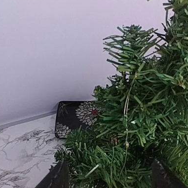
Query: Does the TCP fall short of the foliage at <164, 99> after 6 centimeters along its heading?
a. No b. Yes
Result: a. No
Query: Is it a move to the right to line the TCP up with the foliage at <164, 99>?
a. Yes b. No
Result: a. Yes
